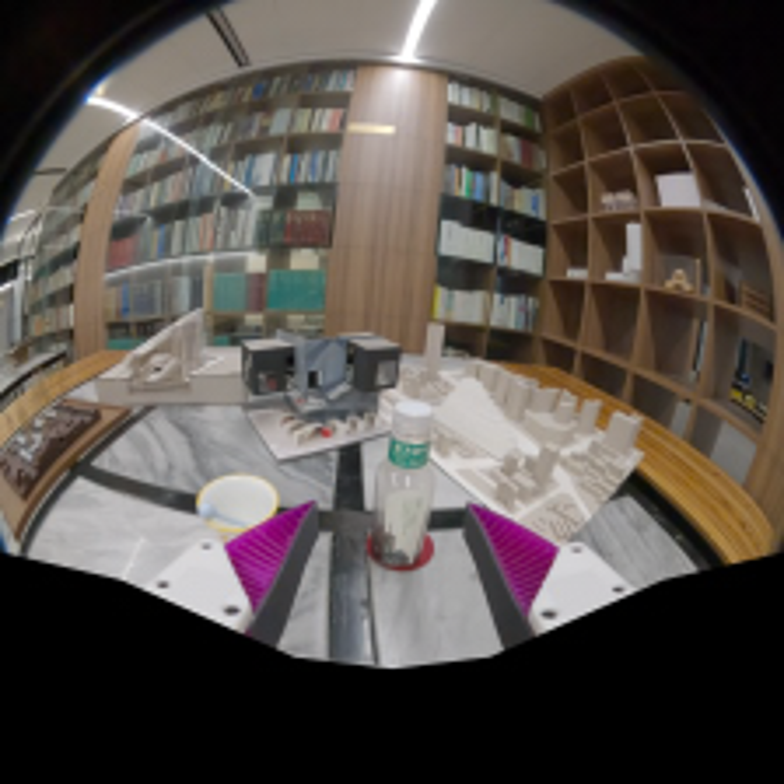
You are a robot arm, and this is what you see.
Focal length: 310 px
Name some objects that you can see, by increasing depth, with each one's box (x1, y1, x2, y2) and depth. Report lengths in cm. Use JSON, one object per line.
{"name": "clear plastic bottle", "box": [371, 402, 434, 567], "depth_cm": 28.9}
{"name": "white bowl", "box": [196, 476, 280, 539], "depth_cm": 31.1}
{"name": "white architectural city model", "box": [385, 332, 644, 542], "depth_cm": 64.0}
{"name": "white architectural model", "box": [94, 308, 248, 406], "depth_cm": 68.9}
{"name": "book", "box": [245, 273, 266, 312], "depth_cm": 196.6}

